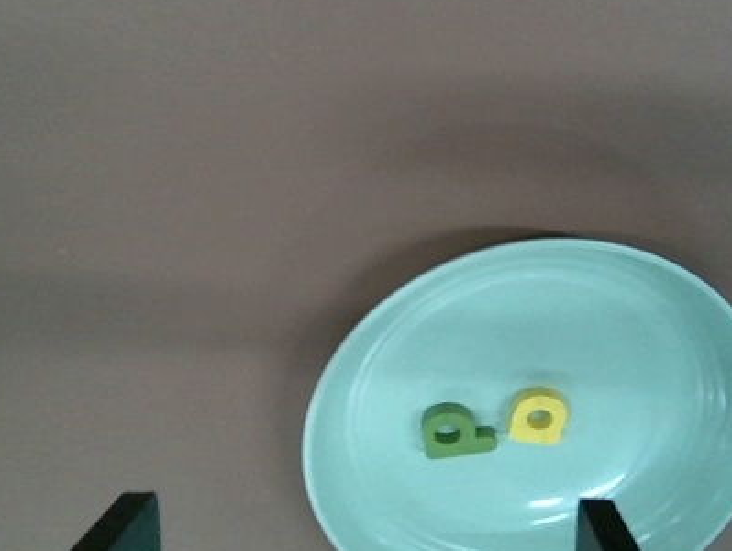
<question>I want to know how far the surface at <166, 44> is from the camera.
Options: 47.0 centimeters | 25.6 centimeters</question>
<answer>25.6 centimeters</answer>
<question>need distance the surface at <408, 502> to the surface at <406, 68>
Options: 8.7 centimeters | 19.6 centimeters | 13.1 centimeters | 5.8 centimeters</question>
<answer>19.6 centimeters</answer>
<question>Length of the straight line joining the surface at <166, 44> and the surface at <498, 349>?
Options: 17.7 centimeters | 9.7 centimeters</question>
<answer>17.7 centimeters</answer>
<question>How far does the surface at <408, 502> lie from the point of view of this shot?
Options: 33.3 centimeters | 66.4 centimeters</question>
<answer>33.3 centimeters</answer>
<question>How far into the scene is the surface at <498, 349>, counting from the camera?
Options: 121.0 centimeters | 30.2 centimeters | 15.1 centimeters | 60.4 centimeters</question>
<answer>30.2 centimeters</answer>
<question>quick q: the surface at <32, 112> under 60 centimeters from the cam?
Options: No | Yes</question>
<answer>Yes</answer>
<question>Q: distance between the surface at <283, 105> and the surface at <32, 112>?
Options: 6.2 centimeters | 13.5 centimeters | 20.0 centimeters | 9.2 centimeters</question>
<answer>9.2 centimeters</answer>
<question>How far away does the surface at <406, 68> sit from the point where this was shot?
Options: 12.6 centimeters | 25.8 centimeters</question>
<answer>25.8 centimeters</answer>
